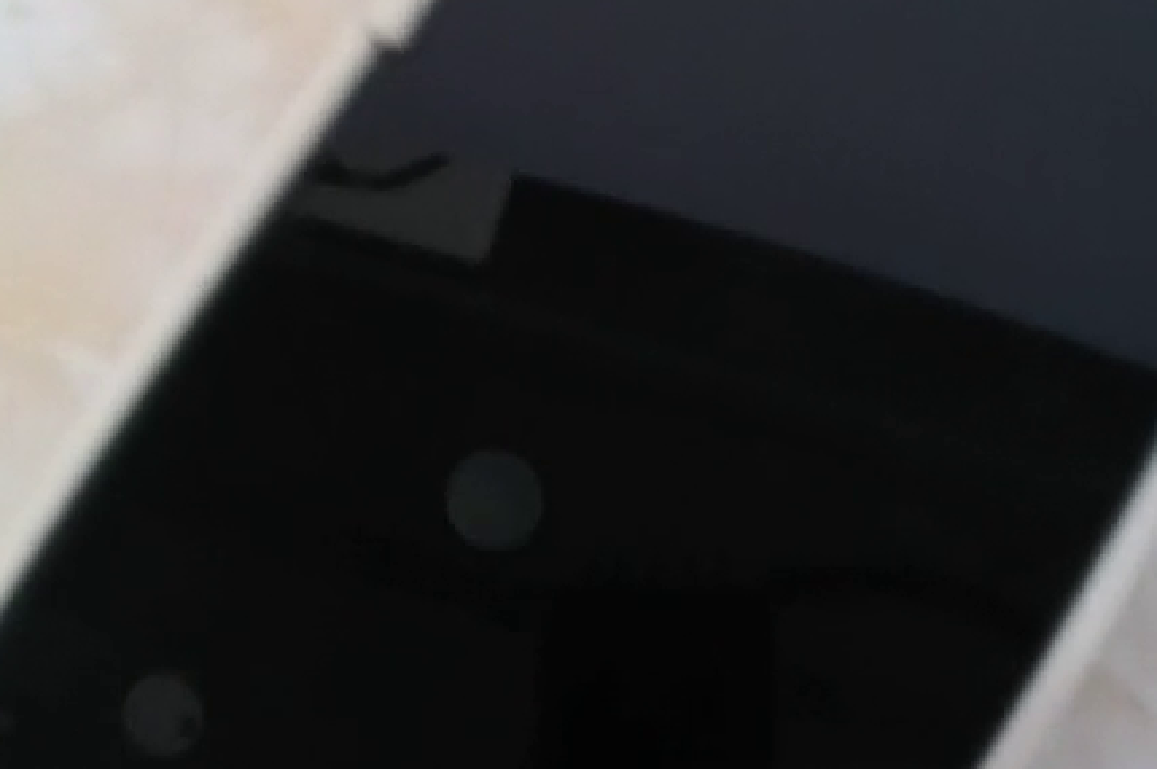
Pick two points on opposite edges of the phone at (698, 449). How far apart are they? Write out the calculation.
Real size ≈ 7.7 cm
Edge pixels: (292, 187), (1072, 690)
Apparent size = √((1072 − 292)² + (690 − 187)²) = 928 px
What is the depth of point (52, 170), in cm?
12.2
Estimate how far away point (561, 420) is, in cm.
10.5
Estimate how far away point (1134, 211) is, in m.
0.109
